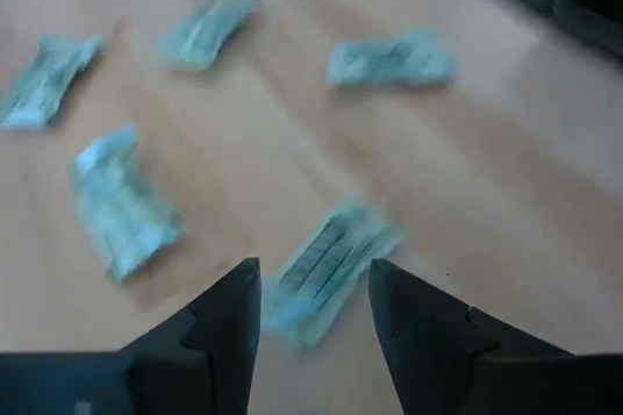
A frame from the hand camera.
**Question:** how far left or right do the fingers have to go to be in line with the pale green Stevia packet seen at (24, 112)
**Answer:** left by 0.124 m

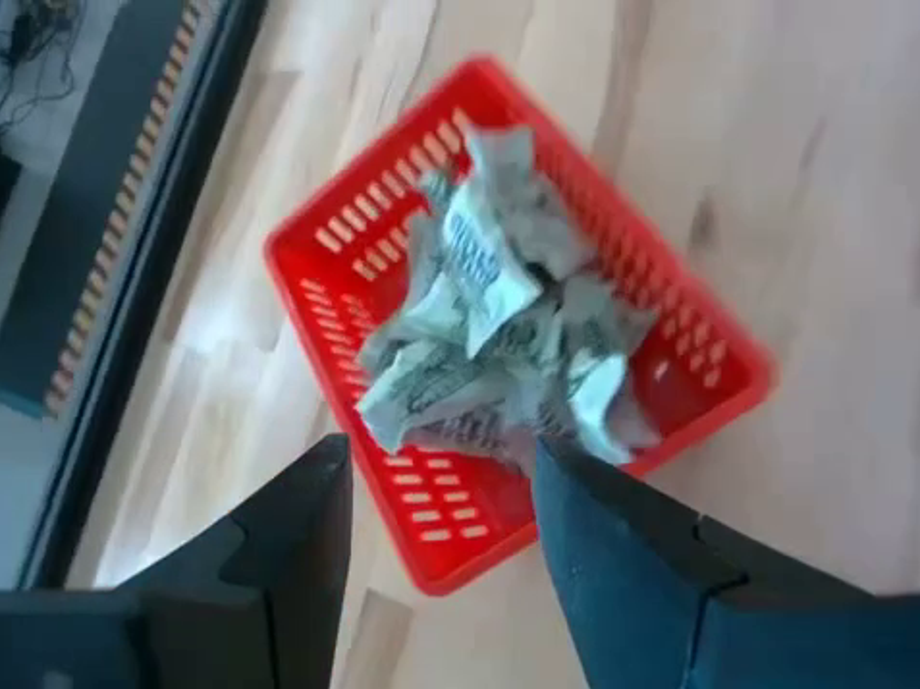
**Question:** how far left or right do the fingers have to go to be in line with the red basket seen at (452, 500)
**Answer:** right by 0.012 m

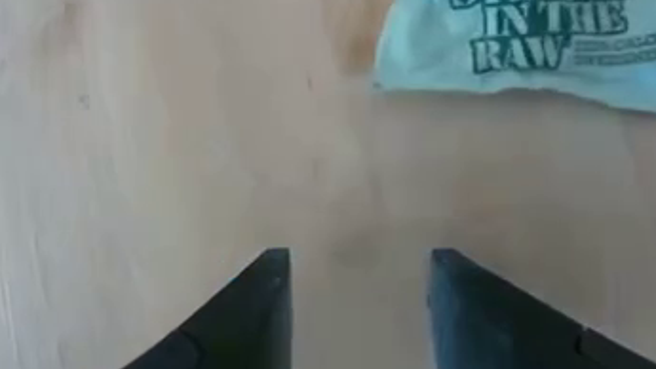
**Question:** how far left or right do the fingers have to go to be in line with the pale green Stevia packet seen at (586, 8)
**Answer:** right by 0.037 m

